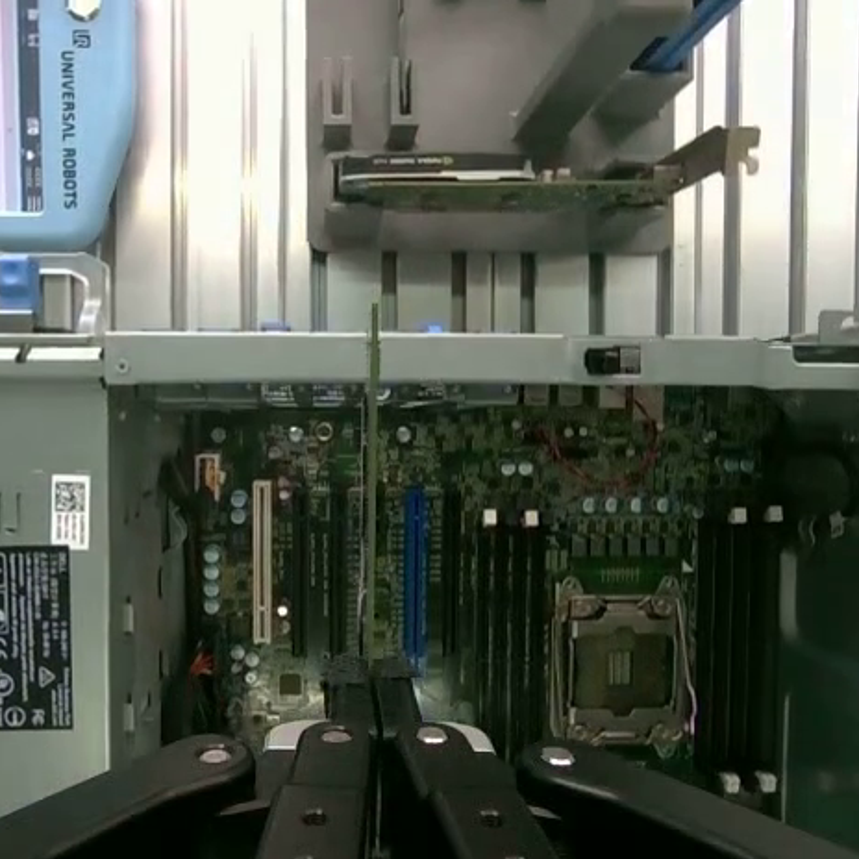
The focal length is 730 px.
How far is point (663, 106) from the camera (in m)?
0.398
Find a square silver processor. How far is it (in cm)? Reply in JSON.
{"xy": [621, 647], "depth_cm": 40.1}
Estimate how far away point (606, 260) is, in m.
0.419
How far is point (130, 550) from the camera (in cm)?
28.2
